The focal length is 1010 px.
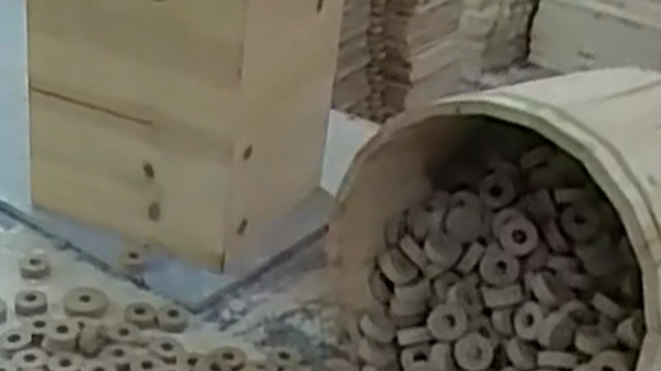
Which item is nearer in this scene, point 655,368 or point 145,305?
point 655,368

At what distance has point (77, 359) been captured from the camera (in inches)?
27.57

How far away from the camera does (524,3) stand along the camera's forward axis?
2551mm

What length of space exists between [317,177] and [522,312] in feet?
1.047

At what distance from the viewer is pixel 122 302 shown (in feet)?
2.545

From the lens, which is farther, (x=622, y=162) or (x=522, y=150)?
(x=522, y=150)

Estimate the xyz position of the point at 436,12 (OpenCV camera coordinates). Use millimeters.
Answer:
(195, -323, 1943)

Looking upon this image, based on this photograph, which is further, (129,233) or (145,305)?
(129,233)

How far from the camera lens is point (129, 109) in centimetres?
81.4

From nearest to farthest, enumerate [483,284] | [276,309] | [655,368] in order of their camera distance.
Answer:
1. [655,368]
2. [483,284]
3. [276,309]

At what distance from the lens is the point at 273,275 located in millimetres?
843

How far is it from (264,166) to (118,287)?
0.156 meters

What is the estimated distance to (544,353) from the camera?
682 mm

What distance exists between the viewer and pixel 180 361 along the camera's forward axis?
0.709m

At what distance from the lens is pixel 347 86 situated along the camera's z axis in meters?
1.956

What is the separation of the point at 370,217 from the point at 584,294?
15.1 centimetres

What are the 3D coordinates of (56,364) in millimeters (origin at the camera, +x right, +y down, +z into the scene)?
(-192, 126, 693)

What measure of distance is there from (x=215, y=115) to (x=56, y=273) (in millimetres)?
187

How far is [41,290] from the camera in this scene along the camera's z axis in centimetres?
77.4

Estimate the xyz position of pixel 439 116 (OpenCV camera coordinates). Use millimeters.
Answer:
(66, -42, 636)

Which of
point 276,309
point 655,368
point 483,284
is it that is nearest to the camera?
point 655,368

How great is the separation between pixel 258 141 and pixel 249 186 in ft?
0.125

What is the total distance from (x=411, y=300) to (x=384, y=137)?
132 millimetres
